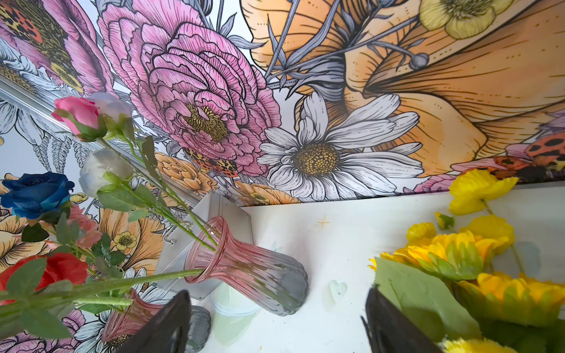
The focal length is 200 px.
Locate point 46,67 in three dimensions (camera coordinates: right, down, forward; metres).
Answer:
(-0.492, -0.234, 0.422)

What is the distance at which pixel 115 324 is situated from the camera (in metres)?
0.42

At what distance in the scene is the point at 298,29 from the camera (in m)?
0.21

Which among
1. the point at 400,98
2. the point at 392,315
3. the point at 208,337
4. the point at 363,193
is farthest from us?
the point at 208,337

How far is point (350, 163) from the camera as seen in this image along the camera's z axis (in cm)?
35.2

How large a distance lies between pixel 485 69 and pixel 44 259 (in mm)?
564

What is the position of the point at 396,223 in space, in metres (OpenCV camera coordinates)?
(0.205, 0.063, 0.340)

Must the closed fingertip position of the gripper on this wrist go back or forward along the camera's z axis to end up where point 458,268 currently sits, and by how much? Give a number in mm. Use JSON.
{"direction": "forward", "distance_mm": 93}

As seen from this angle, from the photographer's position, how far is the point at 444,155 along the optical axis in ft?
0.89

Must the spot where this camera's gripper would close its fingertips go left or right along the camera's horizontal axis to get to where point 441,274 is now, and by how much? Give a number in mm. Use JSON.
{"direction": "right", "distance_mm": 161}

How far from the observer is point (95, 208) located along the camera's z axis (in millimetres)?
638

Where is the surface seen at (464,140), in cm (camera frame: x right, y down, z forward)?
(23.2, -5.1, 24.5)

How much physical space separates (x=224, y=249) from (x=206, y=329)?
1.210 ft

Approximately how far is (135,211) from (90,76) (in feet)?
0.94

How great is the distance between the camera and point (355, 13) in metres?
0.18

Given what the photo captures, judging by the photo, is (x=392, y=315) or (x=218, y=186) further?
(x=218, y=186)

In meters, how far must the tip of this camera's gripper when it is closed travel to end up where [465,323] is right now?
0.19

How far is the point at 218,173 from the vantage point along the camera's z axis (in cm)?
58.3

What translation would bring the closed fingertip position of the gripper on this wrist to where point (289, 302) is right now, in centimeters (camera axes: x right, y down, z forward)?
(2.1, 14.9, 26.5)

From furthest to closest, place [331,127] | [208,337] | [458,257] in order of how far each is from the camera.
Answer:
[208,337], [331,127], [458,257]

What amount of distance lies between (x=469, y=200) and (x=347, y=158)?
0.565 ft

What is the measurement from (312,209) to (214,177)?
12.40 inches

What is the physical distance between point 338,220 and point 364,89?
0.857 feet

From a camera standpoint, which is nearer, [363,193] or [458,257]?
[458,257]

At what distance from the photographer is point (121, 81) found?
0.38 m

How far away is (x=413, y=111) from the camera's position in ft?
0.78

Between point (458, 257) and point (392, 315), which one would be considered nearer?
point (392, 315)
